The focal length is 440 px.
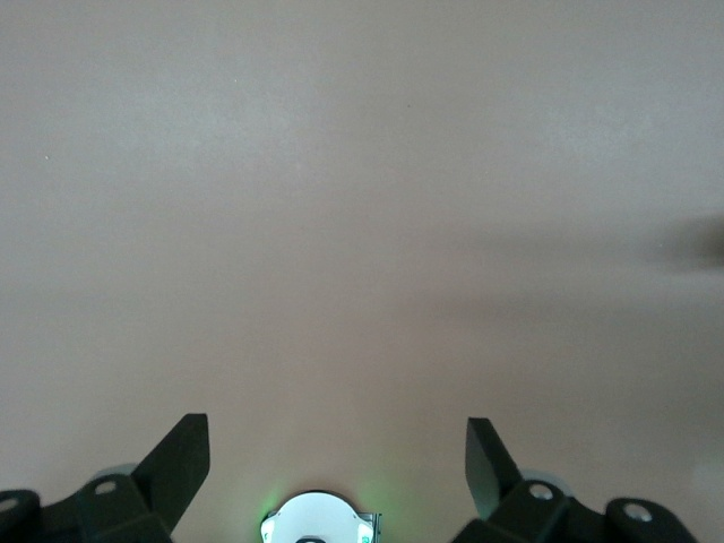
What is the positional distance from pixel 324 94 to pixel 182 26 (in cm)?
20.3

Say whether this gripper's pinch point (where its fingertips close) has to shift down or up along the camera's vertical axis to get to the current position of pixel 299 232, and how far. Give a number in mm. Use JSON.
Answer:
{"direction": "up", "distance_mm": 126}

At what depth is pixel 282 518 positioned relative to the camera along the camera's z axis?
70.4 centimetres

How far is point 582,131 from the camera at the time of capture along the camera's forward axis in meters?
0.600

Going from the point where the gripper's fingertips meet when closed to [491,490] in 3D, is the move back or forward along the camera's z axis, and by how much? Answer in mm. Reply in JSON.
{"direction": "back", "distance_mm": 46}

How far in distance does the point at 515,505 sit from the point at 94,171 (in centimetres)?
69.3

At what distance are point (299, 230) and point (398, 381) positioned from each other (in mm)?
280

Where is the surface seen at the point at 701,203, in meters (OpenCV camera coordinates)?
(0.481, -0.105, 0.621)

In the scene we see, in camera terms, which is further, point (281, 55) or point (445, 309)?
point (445, 309)

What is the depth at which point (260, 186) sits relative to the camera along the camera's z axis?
61.9cm

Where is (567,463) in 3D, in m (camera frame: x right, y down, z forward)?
(0.333, 0.309, 0.719)

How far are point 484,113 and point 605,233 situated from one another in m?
0.248

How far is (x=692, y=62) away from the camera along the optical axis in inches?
22.81

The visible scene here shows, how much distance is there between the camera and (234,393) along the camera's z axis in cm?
69.3

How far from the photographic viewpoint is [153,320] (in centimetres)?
66.5

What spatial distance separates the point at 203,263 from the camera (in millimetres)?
644

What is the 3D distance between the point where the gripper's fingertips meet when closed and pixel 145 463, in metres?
0.069

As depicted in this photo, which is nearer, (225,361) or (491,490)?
(491,490)

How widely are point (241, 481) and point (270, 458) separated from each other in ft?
0.223

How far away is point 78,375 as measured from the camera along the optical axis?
68.6 cm

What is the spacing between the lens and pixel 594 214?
62.5 centimetres

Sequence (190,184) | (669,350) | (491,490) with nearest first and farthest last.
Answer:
(491,490) → (190,184) → (669,350)

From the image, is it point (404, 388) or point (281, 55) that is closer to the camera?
point (281, 55)

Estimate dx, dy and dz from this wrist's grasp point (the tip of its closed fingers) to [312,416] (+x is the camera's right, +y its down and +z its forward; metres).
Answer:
(-0.074, 0.163, 0.538)

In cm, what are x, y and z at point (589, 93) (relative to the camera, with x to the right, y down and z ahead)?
(30.4, -24.8, 58.8)

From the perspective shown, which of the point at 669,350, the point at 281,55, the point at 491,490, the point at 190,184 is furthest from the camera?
the point at 669,350

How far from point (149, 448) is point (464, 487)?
1.724ft
